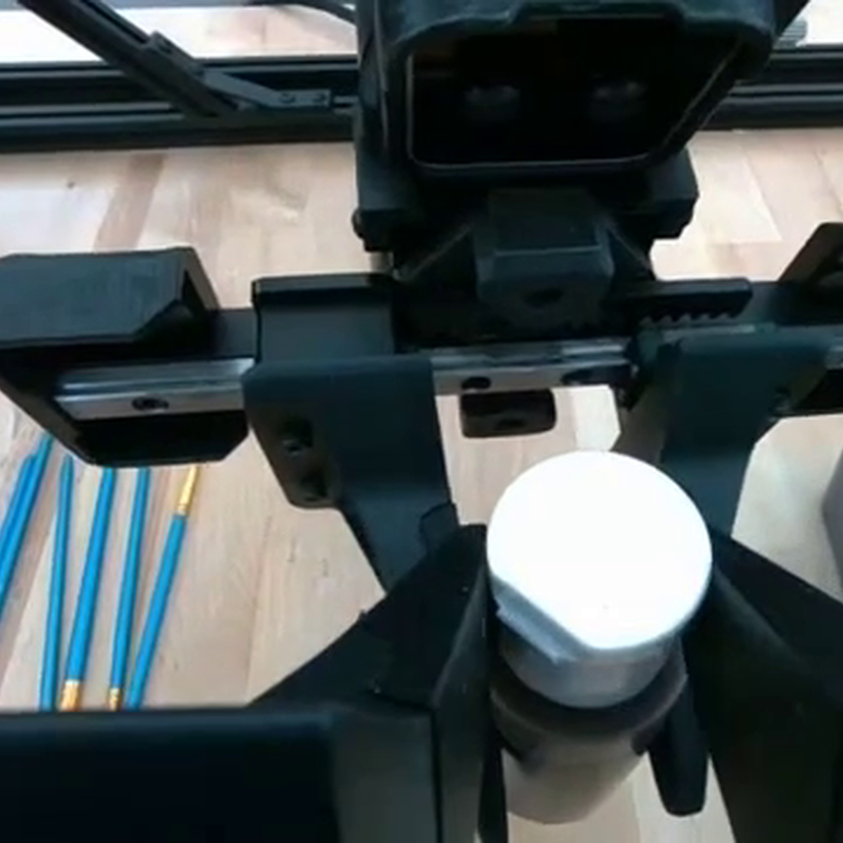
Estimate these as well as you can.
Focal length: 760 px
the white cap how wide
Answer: 1.0 inches.
